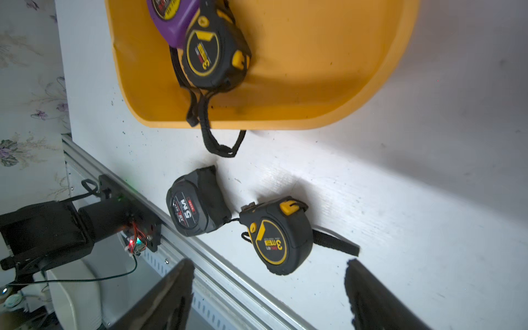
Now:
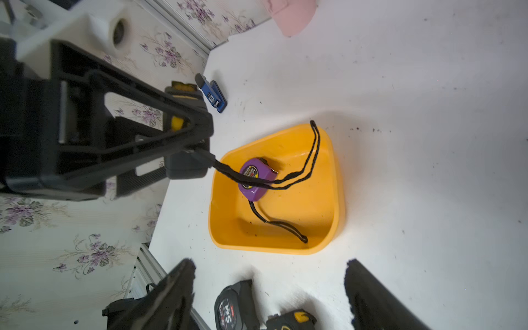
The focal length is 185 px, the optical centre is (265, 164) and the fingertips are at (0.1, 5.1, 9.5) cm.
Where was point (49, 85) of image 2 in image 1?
out of view
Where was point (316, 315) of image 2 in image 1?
[307, 200]
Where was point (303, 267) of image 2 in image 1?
[290, 143]
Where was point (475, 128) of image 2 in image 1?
out of view
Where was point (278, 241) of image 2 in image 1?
[249, 112]
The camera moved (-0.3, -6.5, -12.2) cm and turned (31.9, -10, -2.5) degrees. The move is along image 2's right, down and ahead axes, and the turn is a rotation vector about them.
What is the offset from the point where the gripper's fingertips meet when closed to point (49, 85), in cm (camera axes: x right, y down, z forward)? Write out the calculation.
In image 1: out of view, so can't triangulate
Depth ~ 8.2 cm
Right of the camera ~ -9.6 cm
Down from the camera ~ -3.2 cm
From the fingertips = (right, down, depth) - fingertips = (-9.6, -3.2, 8.2) - (0.1, 5.1, 9.5) = (-9.7, -8.3, -1.3) cm
Would closing now pinch that exact spot? no
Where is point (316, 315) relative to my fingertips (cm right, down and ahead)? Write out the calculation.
In image 1: (307, 200)
Lens distortion: small
With the camera's turn undone = (307, 200) rotated by (-31.9, 10, 2.5) degrees = (361, 349)
Parallax in x = 361 - 316 = 45 px
Pixels from centre = 361 - 265 = 96 px
Depth = (focal length * move right - pixels from centre * move ahead) / parallax = (185 * (-0.3) - 96 * (-12.2)) / 45 = (-55.5 - (-1171.2)) / 45 = 1115.7 / 45 = 24.8 cm
Right of the camera ~ 6.7 cm
Down from the camera ~ 18.9 cm
From the fingertips = (right, down, depth) - fingertips = (6.7, 18.9, 24.8) - (0.1, 5.1, 9.5) = (6.6, 13.8, 15.3) cm
Would closing now pinch that exact spot? no
